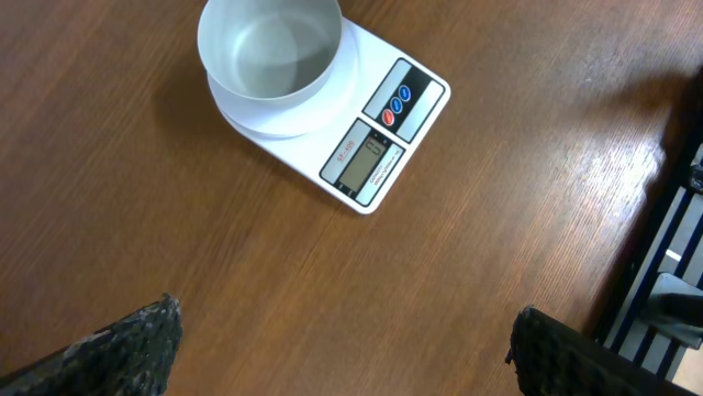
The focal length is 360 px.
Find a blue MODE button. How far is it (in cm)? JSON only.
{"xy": [403, 91], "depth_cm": 34.3}
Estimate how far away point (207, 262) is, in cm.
34.6
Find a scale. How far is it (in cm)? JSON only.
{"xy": [347, 136], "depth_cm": 33.6}
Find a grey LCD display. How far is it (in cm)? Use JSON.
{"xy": [367, 157], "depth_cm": 33.5}
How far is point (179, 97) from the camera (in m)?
0.375
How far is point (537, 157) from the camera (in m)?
0.346
